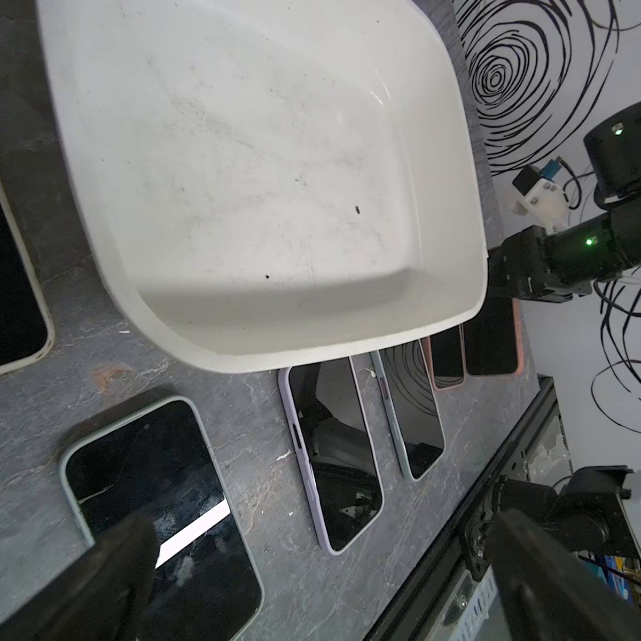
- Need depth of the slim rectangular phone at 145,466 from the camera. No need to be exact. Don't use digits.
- Two hundred three millimetres.
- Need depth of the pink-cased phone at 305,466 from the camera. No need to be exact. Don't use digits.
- Two hundred seventy-seven millimetres.
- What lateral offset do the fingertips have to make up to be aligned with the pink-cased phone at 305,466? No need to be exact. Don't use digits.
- Left: twelve millimetres.
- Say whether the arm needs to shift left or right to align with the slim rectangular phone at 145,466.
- Left.
